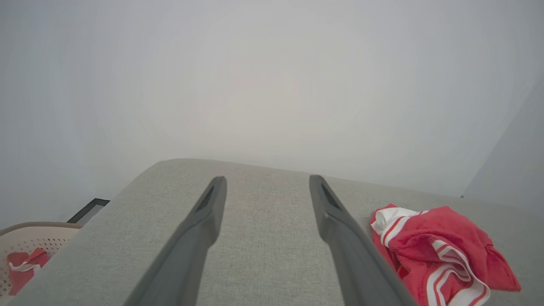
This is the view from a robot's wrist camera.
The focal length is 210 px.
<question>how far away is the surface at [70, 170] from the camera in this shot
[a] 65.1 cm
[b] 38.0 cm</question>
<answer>[a]</answer>
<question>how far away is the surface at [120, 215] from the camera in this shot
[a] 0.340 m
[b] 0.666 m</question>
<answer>[a]</answer>
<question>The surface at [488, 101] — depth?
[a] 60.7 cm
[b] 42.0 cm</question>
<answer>[a]</answer>
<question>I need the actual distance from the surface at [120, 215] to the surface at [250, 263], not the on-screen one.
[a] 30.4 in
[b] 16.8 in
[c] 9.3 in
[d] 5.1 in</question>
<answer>[c]</answer>
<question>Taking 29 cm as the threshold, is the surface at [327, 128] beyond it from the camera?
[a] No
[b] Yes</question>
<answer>[b]</answer>
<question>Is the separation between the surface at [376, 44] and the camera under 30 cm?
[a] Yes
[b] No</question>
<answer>[b]</answer>
